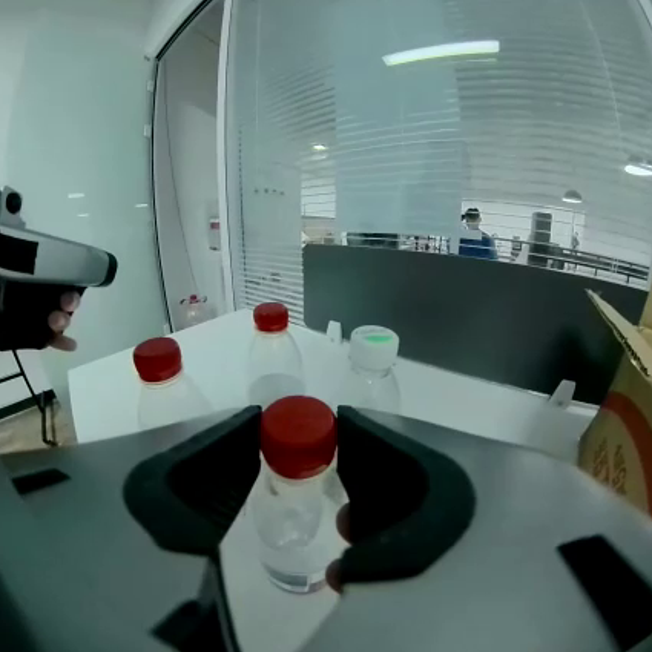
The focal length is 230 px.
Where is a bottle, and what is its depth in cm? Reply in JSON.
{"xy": [275, 375], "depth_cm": 20.6}
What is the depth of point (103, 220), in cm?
113.7
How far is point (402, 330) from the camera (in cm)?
48.7
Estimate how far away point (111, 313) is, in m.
1.254
